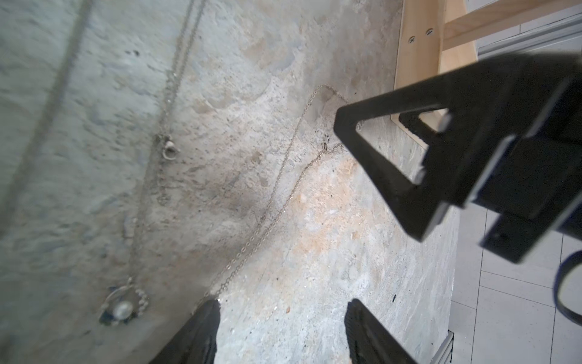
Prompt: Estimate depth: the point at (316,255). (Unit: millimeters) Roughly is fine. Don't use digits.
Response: One hundred fifty-one millimetres

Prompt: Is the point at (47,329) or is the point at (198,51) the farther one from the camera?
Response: The point at (198,51)

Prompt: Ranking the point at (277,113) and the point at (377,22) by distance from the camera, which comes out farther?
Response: The point at (377,22)

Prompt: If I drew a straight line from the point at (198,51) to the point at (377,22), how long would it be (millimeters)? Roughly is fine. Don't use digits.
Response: One hundred seventy-eight millimetres

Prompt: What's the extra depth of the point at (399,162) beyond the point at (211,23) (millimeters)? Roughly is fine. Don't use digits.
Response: One hundred forty-nine millimetres

